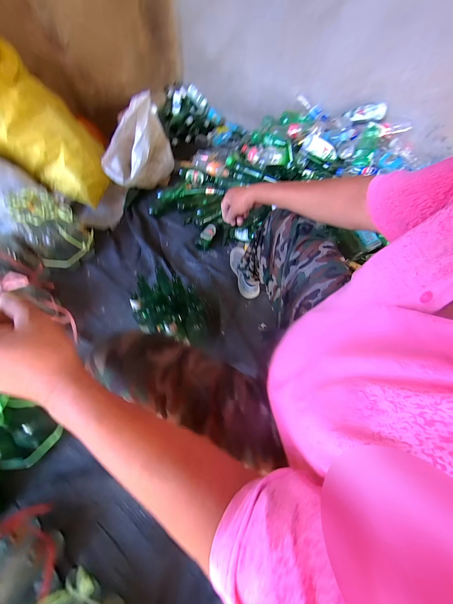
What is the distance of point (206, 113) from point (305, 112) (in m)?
0.713

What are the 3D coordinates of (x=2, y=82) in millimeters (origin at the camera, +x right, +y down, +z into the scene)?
(-823, -810, 817)

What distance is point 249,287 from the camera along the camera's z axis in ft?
3.110

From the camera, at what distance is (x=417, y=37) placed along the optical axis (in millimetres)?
1013

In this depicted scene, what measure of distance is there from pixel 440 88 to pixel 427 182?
1129 mm

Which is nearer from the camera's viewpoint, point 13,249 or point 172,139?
point 13,249

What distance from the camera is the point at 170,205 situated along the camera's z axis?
1.182 m

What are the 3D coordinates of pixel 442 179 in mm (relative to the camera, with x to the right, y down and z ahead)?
(279, -159, 287)

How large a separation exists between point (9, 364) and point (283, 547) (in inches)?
11.43

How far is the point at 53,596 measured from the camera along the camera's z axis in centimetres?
50.6

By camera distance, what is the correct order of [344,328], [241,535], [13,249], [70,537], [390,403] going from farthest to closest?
1. [13,249]
2. [70,537]
3. [344,328]
4. [241,535]
5. [390,403]

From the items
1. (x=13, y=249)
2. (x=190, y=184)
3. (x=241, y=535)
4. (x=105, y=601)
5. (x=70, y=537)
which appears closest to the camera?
(x=241, y=535)

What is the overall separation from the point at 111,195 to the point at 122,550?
1369 mm

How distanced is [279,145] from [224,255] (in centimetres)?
59.4

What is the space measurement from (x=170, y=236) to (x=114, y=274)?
0.328m

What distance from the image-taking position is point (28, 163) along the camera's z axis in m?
0.943

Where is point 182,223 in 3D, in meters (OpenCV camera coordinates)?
(-0.232, -0.414, 1.175)

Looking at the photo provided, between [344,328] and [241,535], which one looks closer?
[241,535]

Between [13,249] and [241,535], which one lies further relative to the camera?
[13,249]

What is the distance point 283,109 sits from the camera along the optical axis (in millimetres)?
1577

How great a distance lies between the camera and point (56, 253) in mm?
906

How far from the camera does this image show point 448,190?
277mm

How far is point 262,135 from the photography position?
112.1 cm
